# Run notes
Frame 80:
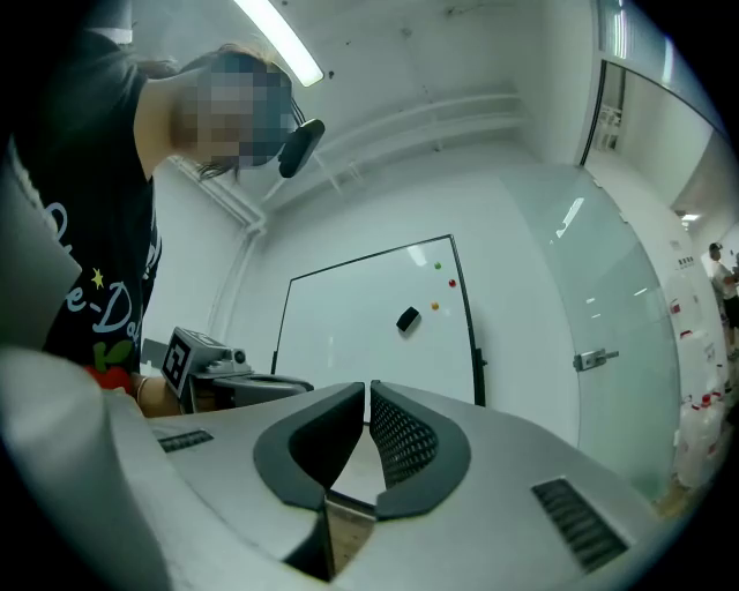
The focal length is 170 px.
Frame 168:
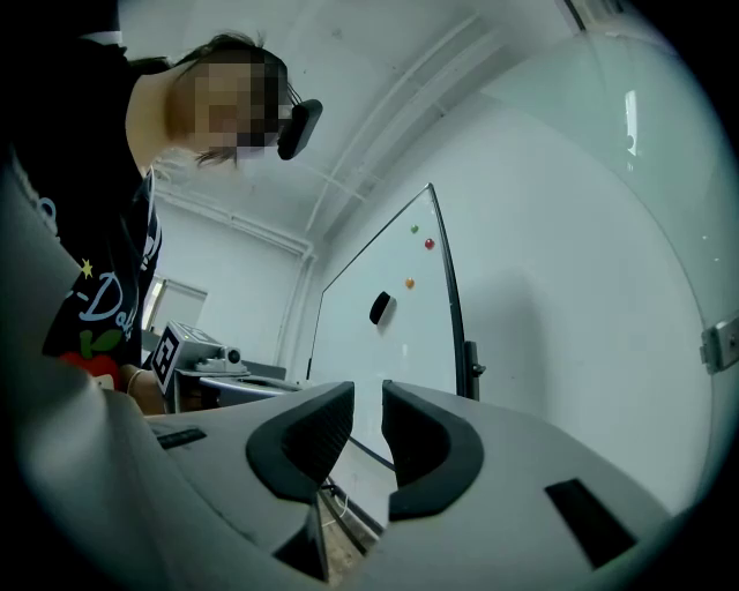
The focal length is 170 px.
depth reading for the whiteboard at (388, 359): 497 millimeters
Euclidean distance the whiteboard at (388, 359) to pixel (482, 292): 493 millimeters
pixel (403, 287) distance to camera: 530 millimeters
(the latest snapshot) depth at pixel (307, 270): 2638 millimeters
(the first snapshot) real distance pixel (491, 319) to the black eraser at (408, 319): 595 millimeters
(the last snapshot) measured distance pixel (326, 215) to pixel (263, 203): 1107 millimeters
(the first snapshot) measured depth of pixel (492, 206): 1173 millimeters
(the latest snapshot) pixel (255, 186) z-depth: 2141 millimeters
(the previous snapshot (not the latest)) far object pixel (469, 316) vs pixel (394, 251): pixel (394, 251)
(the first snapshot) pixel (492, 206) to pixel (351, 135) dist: 1605 millimeters
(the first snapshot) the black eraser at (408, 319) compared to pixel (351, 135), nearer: the black eraser at (408, 319)
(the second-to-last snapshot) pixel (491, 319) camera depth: 917 millimeters
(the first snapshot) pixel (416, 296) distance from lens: 777 millimeters
